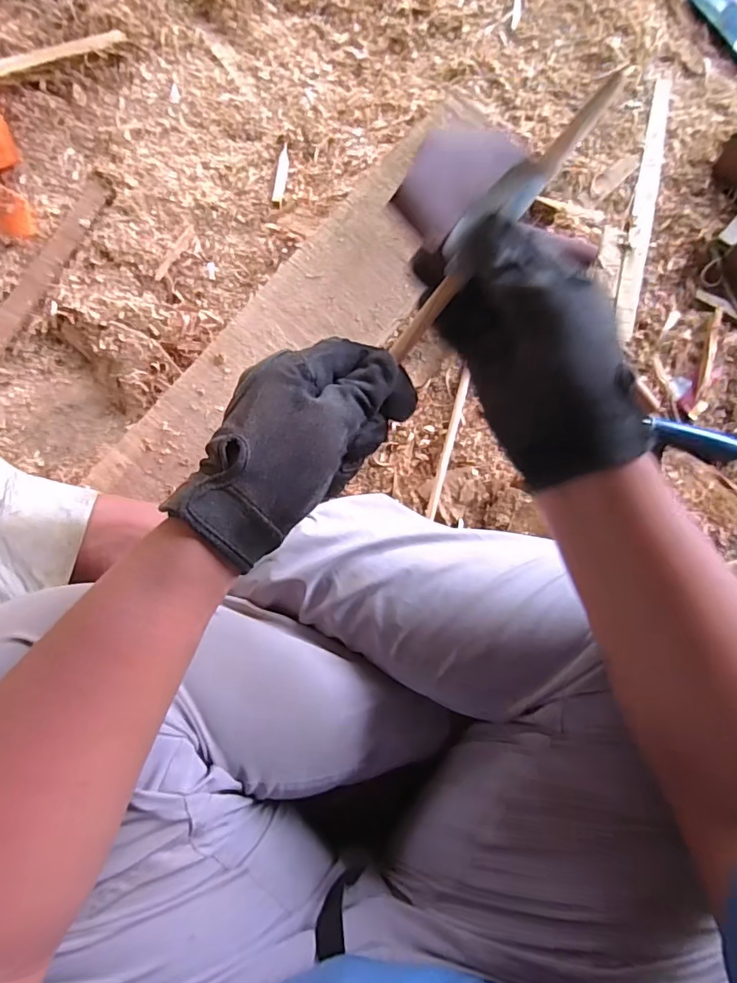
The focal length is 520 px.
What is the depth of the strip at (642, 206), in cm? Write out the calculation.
Edge pixels: (667, 75), (620, 334)
True size ≈ 30.2 cm
Apparent size = √((667 − 620)² + (334 − 75)²) = 263 px
Distance from the camera = focal length × true size ÷ apparent size = 520 × 30.2 ÷ 263 = 59.7 cm
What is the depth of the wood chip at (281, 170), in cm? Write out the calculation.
Edge pixels: (286, 142), (276, 204)
True size ≈ 7.3 cm
Apparent size = √((286 − 276)² + (204 − 142)²) = 63 px
Distance from the camera = focal length × true size ÷ apparent size = 520 × 7.3 ÷ 63 = 60.3 cm
